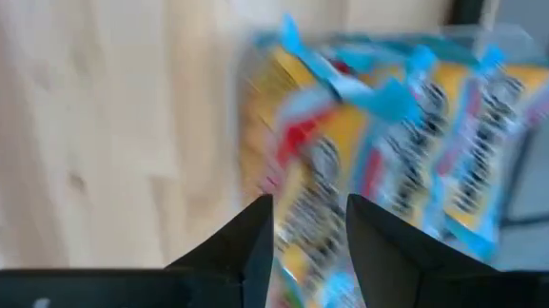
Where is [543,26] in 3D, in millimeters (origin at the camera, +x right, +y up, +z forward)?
(273, 130, 304)

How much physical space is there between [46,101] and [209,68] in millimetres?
112

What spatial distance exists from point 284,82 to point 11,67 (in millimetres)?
176

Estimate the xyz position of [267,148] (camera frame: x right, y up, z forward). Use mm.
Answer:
(-3, 3, 171)

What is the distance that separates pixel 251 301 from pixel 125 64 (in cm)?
20.0

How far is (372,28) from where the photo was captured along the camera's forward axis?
0.820ft

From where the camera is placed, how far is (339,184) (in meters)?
0.15

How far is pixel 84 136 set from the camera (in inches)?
8.98

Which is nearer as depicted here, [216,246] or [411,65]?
[216,246]

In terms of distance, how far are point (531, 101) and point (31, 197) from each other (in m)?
0.35

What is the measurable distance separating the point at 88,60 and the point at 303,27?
0.505ft

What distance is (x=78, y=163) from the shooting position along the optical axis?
23.5 cm

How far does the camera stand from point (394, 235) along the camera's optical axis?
0.241 ft

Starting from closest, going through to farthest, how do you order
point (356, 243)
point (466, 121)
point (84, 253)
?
point (356, 243) → point (466, 121) → point (84, 253)

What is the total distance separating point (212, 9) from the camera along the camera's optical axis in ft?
0.71

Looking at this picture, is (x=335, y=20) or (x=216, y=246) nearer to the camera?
(x=216, y=246)

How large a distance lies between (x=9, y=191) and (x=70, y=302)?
0.26 metres

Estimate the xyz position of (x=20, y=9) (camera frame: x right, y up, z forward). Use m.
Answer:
(-0.154, 0.087, 0.191)

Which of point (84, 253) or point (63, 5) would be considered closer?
point (63, 5)

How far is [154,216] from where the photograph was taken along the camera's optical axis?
268mm

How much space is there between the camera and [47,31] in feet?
0.65

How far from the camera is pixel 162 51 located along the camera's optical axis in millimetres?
219

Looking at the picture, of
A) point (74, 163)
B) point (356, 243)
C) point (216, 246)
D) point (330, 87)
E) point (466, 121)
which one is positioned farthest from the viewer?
point (74, 163)
